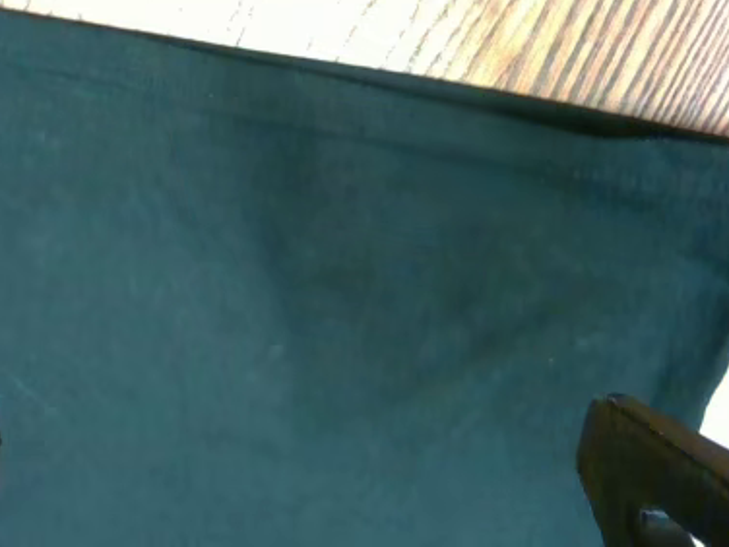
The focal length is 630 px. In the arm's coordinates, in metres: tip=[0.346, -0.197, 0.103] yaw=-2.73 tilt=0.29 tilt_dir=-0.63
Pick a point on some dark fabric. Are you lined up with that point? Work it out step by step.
Dark fabric: at (289, 278)
Going straight down, the gripper lands at: (341, 244)
Error right in the image ≈ -0.017 m
Error up in the image ≈ -0.012 m
Image right, in the arm's axes = (cos(yaw), sin(yaw)) = (cos(-2.73), sin(-2.73)) = (-0.916, -0.400)
Image up, in the arm's axes = (-sin(yaw), cos(yaw)) = (0.400, -0.916)
Move = error right × image right + error up × image up = -0.017 × (-0.916, -0.400) + (-0.012) × (0.400, -0.916) = (0.011, 0.018) m
Target = tip + move = (0.346, -0.197) + (0.011, 0.018) = (0.357, -0.179) m
Length of the move = √(0.011² + 0.018²) = 0.021 m
Lined up (within 0.02 m)? 0.021 ≥ 0.02, so no
